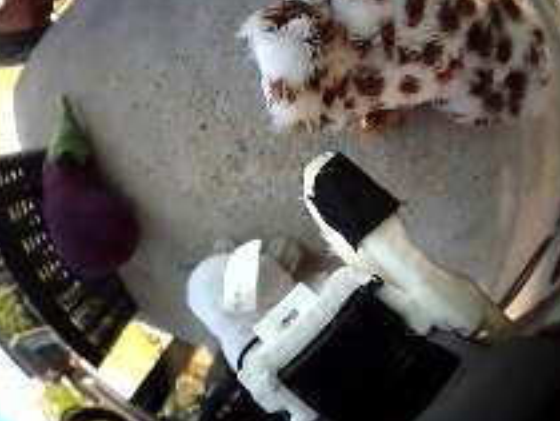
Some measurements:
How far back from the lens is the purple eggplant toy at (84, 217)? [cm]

It's roughly 12.6 centimeters from the lens.

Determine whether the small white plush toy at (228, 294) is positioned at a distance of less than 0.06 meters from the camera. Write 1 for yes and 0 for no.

0

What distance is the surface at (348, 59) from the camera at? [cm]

I'd say 5.6 centimeters.

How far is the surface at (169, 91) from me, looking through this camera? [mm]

128 millimeters from the camera.

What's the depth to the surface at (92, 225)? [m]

I'd estimate 0.131 meters.

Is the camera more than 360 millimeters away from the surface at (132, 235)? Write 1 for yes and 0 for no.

0

